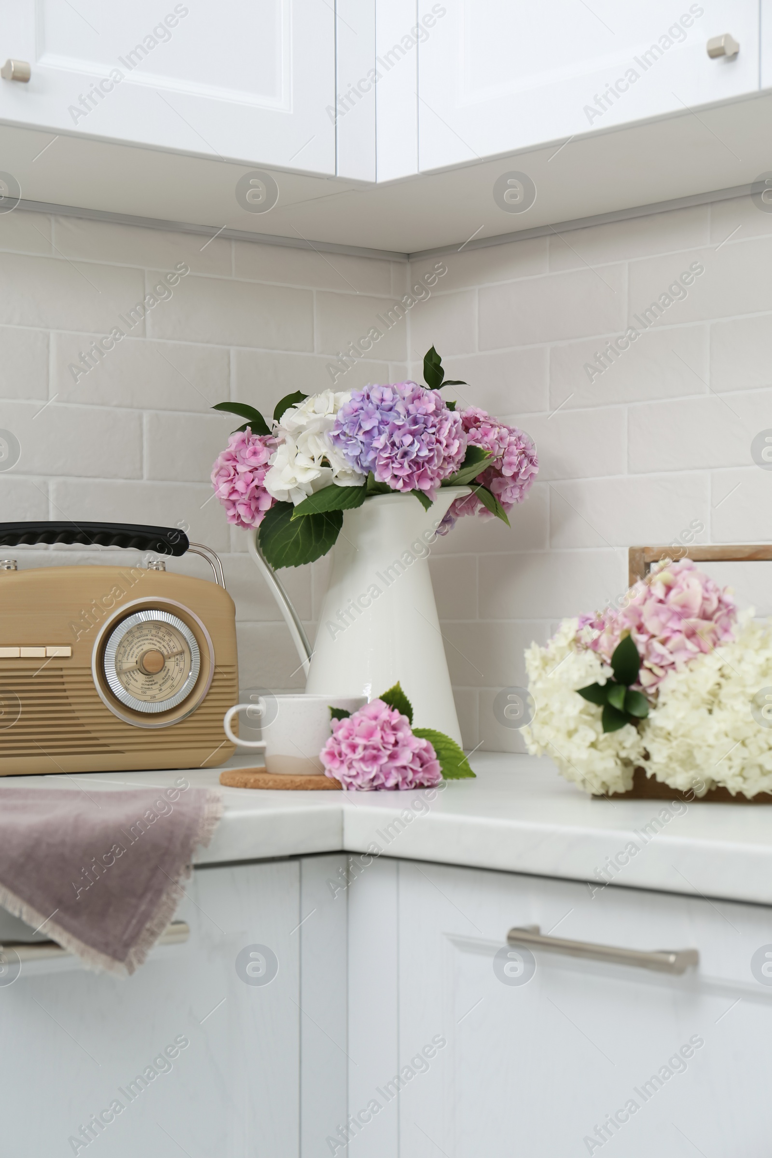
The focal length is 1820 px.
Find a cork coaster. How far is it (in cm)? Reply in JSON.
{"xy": [276, 780], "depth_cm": 171.0}
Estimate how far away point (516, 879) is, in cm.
147.7
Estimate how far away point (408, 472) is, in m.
1.834
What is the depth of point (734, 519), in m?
1.921
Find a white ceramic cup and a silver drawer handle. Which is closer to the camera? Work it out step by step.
White ceramic cup: pixel (292, 730), depth ≈ 174.5 cm
Silver drawer handle: pixel (607, 951), depth ≈ 140.8 cm
Compare the depths: 140.8 < 174.5
Closer: silver drawer handle
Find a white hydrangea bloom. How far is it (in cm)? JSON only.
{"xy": [578, 717], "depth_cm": 160.9}
